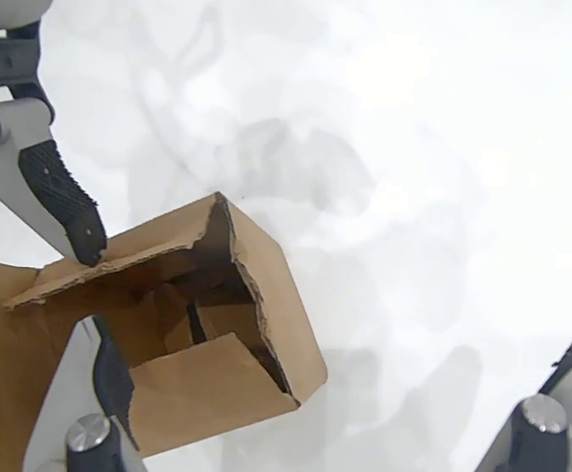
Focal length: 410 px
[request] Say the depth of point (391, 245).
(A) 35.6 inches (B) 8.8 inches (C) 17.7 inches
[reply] B
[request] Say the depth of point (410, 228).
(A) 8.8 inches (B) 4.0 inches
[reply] A
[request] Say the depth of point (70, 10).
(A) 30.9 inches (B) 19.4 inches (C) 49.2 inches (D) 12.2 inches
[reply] D
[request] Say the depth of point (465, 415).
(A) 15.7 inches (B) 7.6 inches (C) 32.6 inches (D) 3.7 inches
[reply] B
